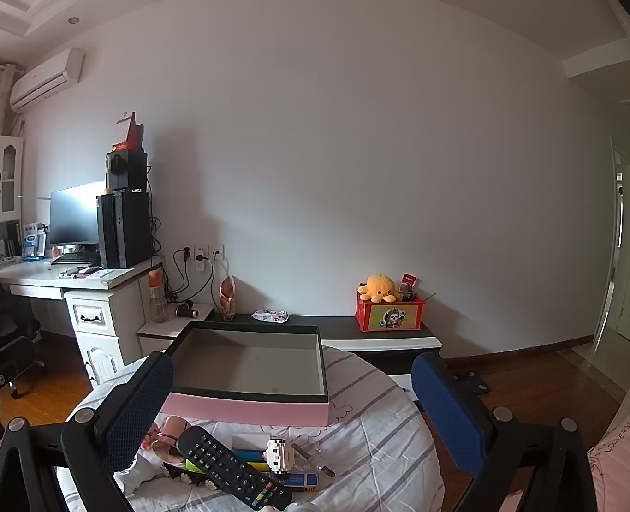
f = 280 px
the spot at pixel [305, 159] distance to camera: 4.6 feet
est. distance the spot at pixel [223, 145] to the spot at pixel [314, 258]: 2.5 feet
the spot at pixel [129, 238] z-depth: 3.7 feet
the spot at pixel [223, 145] camera range: 4.5 feet
camera range to the spot at pixel [314, 258]: 4.9 feet
the spot at pixel [342, 110] z distance from camera: 4.5 feet
real distance the spot at pixel [129, 238] to the spot at pixel [342, 110]: 4.1 feet
distance from camera to the spot at pixel [416, 345]: 4.0 feet
